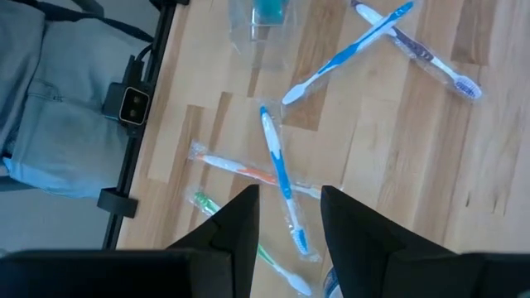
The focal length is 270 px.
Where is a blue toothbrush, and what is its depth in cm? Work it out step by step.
Position in the image: (271, 136)
Edge pixels: (262, 106), (304, 254)
Span in the image = sqrt((304 - 262)^2 + (254 - 106)^2) = 154 px
Physical span: about 18.9 cm
Distance = focal length * physical span / span in the image = 270 * 18.9 / 154 = 33.1 cm
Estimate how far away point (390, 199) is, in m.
0.314
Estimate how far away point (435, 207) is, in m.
0.305
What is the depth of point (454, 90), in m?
0.310
